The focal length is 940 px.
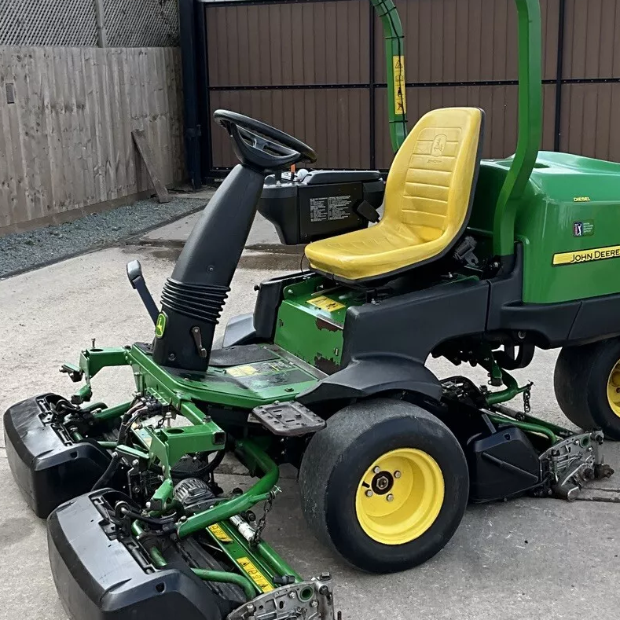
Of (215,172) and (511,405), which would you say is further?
(215,172)

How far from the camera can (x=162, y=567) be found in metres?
2.61

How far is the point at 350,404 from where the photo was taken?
128 inches

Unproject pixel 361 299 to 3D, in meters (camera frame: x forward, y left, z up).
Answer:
(3.67, -0.20, 0.04)

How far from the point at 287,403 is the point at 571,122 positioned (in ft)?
28.4

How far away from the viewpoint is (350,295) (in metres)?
3.76

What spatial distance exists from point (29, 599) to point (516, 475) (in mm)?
1737

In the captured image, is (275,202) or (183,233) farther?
(183,233)

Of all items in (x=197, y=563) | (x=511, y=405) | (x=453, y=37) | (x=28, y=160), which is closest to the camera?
(x=197, y=563)

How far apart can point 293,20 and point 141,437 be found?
9430 millimetres

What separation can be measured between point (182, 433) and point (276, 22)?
9.71 metres

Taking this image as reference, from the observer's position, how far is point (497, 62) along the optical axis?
430 inches

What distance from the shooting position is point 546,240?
3.50 m

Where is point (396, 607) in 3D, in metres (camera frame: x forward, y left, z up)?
(2.93, -0.27, -0.92)

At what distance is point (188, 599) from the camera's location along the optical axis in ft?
8.12

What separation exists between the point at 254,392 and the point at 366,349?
0.42m

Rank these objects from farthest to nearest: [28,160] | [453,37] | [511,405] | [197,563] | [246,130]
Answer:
1. [453,37]
2. [28,160]
3. [511,405]
4. [246,130]
5. [197,563]

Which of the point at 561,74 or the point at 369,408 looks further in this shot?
the point at 561,74

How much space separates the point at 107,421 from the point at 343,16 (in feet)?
28.4

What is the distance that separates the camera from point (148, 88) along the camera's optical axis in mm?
11500

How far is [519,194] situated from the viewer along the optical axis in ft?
11.1

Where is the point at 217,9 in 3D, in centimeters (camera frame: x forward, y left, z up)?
(1200, 118, 384)

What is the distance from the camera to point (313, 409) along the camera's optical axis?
3.32m
